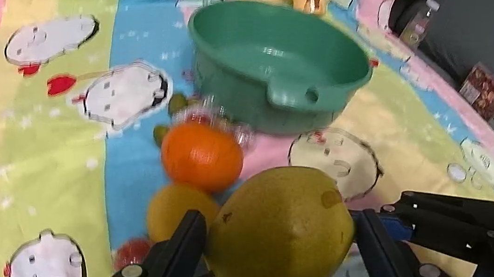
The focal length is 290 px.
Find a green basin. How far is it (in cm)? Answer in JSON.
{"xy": [245, 103], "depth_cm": 24.6}
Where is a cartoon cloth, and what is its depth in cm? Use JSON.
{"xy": [50, 163], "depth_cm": 19.0}
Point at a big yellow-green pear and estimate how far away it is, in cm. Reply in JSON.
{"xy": [278, 210], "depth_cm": 10.5}
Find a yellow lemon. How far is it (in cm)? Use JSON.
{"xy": [171, 215], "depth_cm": 16.0}
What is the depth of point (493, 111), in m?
0.578
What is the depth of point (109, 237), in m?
0.174
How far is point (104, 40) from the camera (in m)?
0.333
